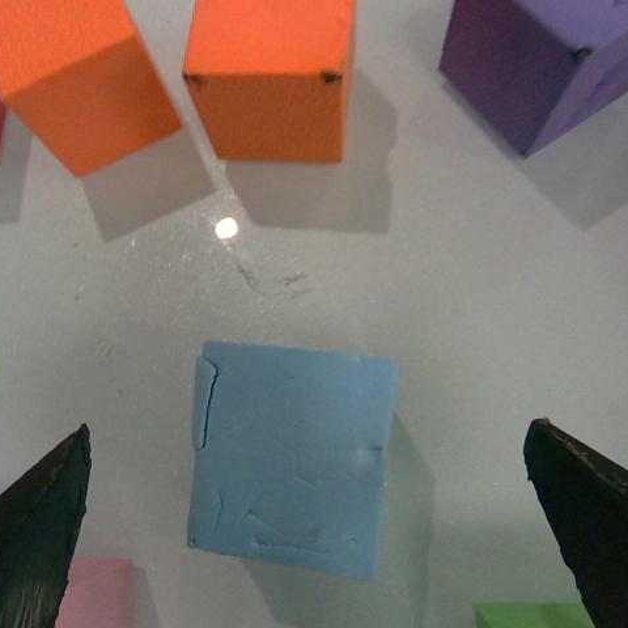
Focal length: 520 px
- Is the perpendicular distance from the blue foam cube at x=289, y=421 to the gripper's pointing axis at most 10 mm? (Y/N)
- N
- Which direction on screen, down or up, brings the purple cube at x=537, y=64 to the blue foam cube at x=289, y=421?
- down
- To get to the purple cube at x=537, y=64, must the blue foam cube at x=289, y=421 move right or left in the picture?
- right
